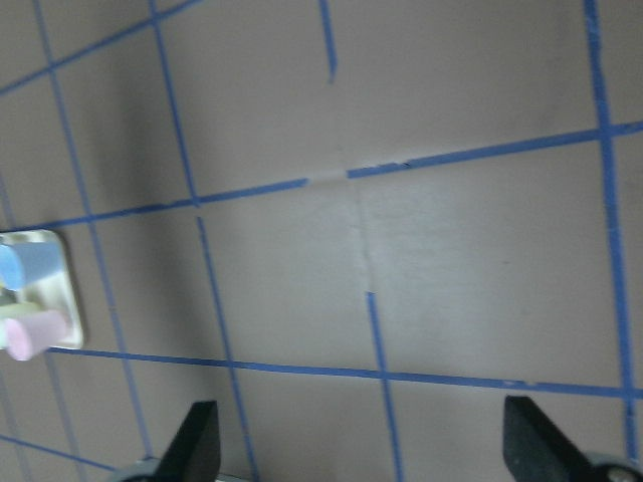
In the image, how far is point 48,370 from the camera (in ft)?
3.033

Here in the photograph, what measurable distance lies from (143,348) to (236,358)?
199 millimetres

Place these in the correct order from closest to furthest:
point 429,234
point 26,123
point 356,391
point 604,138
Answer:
1. point 604,138
2. point 429,234
3. point 356,391
4. point 26,123

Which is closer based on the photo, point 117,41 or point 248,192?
point 248,192

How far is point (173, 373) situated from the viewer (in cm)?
74.2

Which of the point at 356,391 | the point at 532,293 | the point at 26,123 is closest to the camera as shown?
the point at 532,293

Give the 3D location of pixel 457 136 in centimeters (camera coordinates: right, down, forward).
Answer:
(13.2, -10.4, 46.1)

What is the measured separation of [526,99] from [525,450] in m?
0.373

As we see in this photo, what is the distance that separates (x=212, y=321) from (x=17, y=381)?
2.035 feet

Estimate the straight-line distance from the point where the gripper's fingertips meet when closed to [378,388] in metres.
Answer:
0.424

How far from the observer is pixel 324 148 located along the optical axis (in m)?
0.534

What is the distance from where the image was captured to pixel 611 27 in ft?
1.259

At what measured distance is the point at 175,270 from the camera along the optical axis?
0.694 m

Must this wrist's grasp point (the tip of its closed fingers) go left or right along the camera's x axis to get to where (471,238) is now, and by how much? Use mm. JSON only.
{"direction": "right", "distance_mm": 138}

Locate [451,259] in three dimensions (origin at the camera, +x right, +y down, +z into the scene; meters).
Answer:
(0.134, 0.019, 0.488)

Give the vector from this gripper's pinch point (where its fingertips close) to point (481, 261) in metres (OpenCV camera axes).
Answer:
(0.148, -0.037, 0.314)

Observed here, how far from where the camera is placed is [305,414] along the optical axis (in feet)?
2.059

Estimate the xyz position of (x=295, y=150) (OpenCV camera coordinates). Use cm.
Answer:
(-3.3, -10.8, 55.3)

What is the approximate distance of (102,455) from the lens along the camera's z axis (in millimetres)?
896

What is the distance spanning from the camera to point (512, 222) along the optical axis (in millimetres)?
452

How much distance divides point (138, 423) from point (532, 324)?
0.682 m

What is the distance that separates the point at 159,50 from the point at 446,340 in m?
0.519

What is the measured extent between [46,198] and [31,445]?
59.5 centimetres

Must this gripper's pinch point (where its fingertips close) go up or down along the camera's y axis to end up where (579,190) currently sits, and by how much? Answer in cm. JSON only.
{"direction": "up", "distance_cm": 10.3}

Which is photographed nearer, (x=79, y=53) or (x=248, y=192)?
(x=248, y=192)

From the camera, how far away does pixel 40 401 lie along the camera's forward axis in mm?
969

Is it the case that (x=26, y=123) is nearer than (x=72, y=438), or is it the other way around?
(x=26, y=123)
